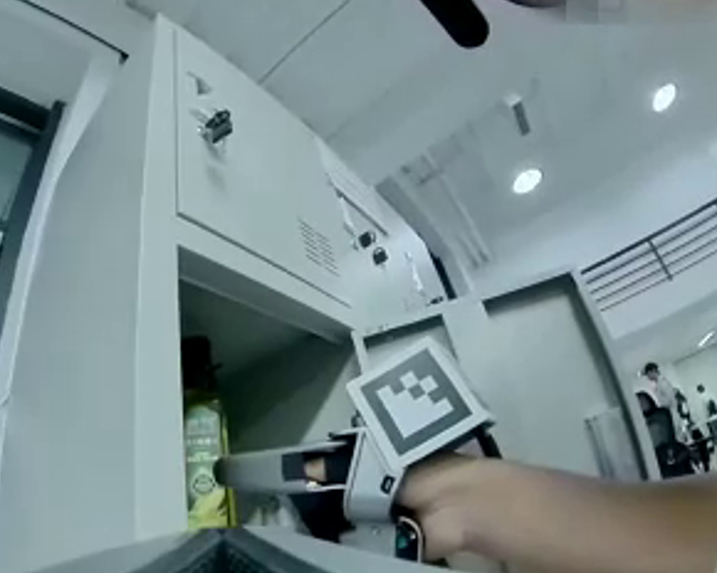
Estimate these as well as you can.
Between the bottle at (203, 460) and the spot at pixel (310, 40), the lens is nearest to the bottle at (203, 460).
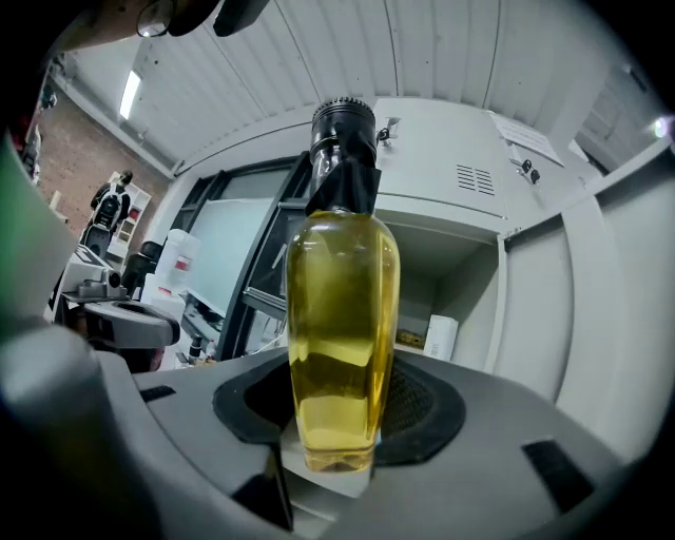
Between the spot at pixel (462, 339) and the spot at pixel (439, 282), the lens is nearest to the spot at pixel (462, 339).
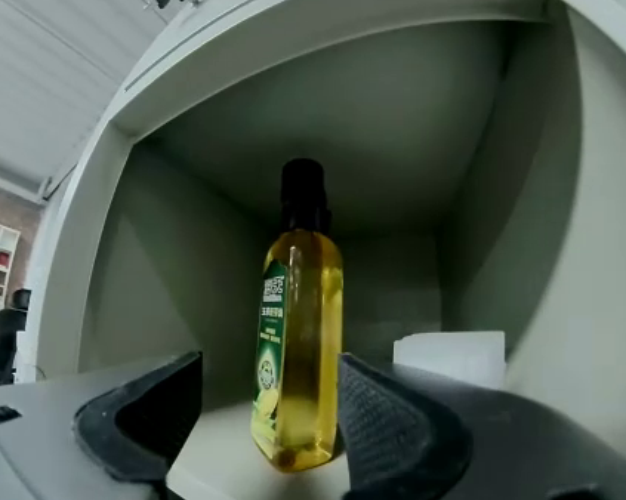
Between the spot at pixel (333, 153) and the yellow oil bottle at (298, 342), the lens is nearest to the yellow oil bottle at (298, 342).
